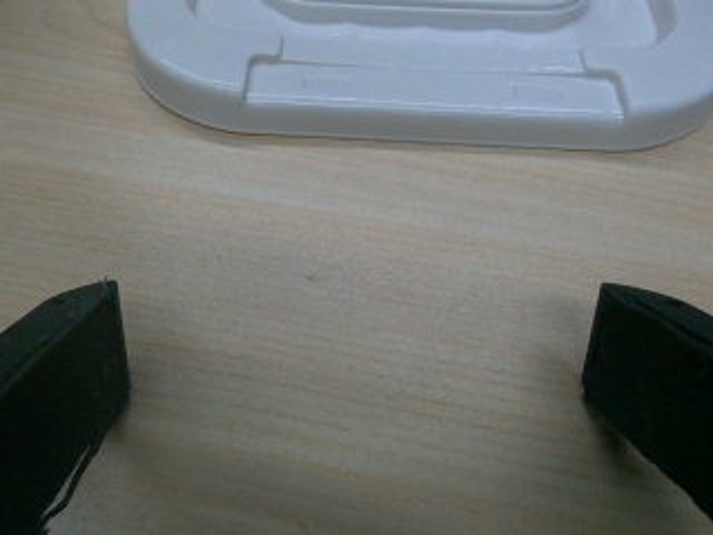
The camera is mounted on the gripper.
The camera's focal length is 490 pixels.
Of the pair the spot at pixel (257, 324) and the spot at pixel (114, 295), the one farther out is the spot at pixel (257, 324).
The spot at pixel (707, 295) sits 11.5 centimetres from the camera.
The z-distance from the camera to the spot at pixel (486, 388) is 10.0 centimetres.
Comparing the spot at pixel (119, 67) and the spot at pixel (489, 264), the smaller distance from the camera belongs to the spot at pixel (489, 264).
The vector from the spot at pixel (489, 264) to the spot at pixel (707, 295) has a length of 4.8 centimetres.
